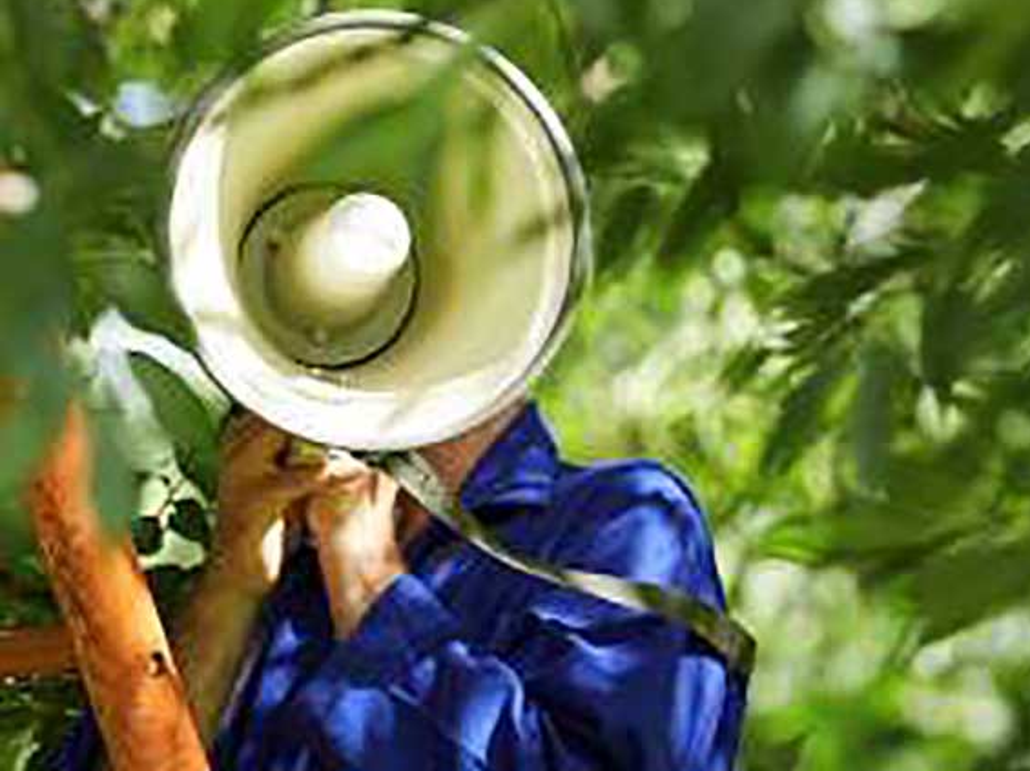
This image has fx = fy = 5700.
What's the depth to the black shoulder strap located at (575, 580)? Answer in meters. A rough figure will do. 3.3 m.
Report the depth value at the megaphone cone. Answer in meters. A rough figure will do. 3.2 m.
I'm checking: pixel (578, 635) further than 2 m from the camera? Yes.
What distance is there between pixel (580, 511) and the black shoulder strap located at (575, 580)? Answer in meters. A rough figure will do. 0.1 m.
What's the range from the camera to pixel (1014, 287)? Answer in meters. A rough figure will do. 2.3 m.
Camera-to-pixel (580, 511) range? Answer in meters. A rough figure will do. 3.4 m.
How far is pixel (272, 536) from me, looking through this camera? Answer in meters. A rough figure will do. 3.3 m.
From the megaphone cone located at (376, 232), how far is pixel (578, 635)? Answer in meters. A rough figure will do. 0.3 m.
